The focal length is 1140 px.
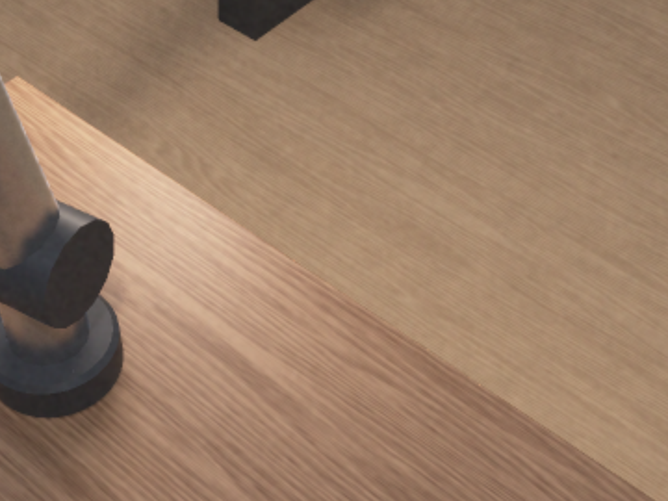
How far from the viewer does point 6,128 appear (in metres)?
0.56

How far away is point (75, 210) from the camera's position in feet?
2.15

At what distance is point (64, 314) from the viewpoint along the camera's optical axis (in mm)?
661

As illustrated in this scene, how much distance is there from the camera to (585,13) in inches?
88.66

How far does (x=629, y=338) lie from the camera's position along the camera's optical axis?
5.699 ft

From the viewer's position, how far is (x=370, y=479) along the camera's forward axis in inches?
28.06

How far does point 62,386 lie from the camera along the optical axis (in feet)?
2.32

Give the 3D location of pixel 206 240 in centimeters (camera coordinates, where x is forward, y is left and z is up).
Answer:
(83.8, 9.3, 0.8)

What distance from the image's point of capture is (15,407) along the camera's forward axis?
723 mm

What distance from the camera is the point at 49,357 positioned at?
2.326 feet
